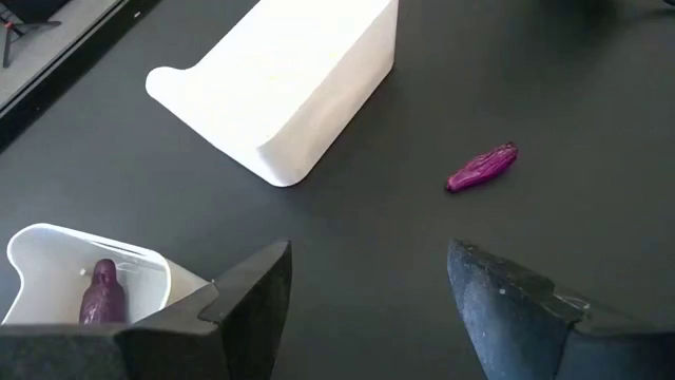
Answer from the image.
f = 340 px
Find the left/right offset of the purple eggplant at column 490, row 164 relative to the tips of the gripper.
Options: 10.6 centimeters to the right | 10.6 centimeters to the left
Answer:
10.6 centimeters to the right
How far ahead of the fingertips, along the gripper's axis, is the purple eggplant at column 490, row 164?
Options: 11.4 centimeters | 5.7 centimeters | 8.1 centimeters | 16.0 centimeters
Answer:
16.0 centimeters
